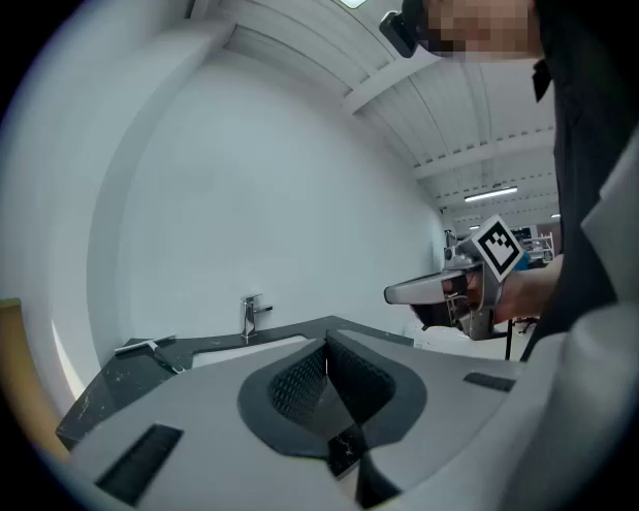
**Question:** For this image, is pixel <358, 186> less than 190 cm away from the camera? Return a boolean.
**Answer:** true

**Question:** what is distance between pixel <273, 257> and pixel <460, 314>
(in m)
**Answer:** about 0.652 m

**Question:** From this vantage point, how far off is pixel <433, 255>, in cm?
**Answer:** about 188.1 cm

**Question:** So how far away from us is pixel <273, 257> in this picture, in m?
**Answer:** about 0.671 m

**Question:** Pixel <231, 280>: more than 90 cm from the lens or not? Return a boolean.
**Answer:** false

